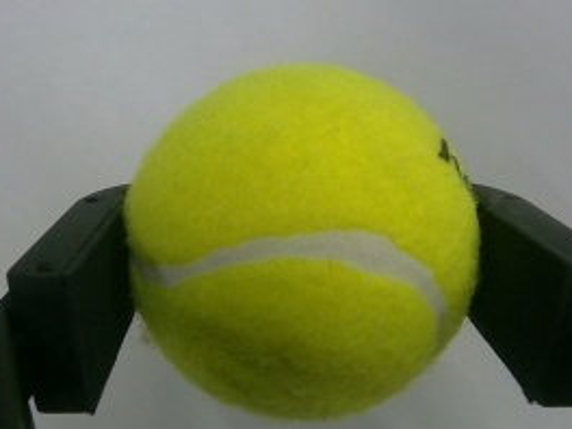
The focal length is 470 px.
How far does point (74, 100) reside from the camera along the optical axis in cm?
17.4

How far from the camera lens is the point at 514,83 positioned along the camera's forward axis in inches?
6.85

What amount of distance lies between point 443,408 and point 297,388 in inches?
4.10

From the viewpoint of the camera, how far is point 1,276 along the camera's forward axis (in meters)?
0.17

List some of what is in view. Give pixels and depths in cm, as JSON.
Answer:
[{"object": "tennis ball", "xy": [302, 239], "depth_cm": 6.9}]

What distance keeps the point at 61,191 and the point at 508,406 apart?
17.2 cm

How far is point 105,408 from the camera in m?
0.16

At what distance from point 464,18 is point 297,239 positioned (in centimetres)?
14.7

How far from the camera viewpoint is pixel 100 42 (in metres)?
0.18

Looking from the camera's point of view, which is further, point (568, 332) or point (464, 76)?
point (464, 76)

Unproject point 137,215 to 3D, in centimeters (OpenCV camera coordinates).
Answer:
(-2.6, 0.0, 8.1)

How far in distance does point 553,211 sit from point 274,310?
0.445ft

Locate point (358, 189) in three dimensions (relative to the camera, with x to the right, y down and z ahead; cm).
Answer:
(1.1, -0.4, 7.1)

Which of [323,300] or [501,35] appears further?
[501,35]

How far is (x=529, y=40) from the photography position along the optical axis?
0.18 meters

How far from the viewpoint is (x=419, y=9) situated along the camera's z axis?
0.18 meters

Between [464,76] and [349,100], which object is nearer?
[349,100]

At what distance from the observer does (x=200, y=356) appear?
76 millimetres
